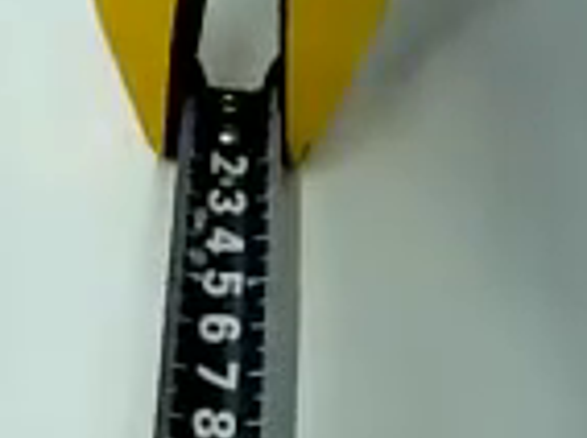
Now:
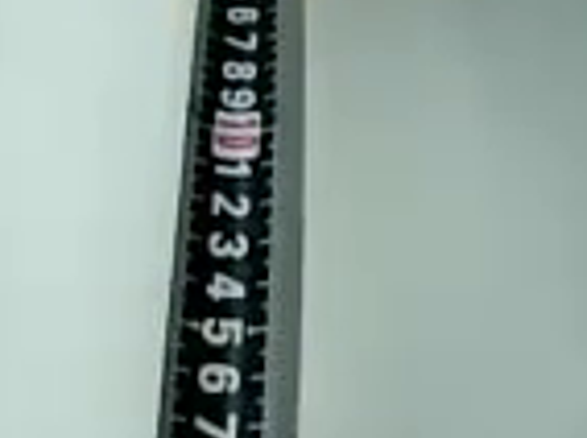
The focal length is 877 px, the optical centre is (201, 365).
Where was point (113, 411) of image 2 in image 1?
[104, 411]
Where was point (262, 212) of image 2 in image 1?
[267, 216]
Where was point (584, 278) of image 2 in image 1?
out of view
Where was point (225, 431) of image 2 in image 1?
[228, 433]
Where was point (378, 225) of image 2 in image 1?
[382, 230]
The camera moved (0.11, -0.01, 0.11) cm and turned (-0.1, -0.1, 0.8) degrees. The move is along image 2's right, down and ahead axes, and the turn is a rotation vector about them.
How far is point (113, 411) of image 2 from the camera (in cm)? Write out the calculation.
In image 1: (104, 411)
Lens distortion: small
Without the rotation = (104, 411) rotated by (0.1, 0.1, -0.8) degrees = (106, 411)
Disparity in x = 106 - 113 = -7 px, too small to triangulate
Depth: about 18.1 cm
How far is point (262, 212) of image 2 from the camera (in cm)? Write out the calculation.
In image 1: (267, 216)
Lens distortion: small
Without the rotation = (267, 216) rotated by (0.1, 0.1, -0.8) degrees = (266, 213)
Disparity in x = 266 - 262 = 4 px, too small to triangulate
Depth: about 19.5 cm
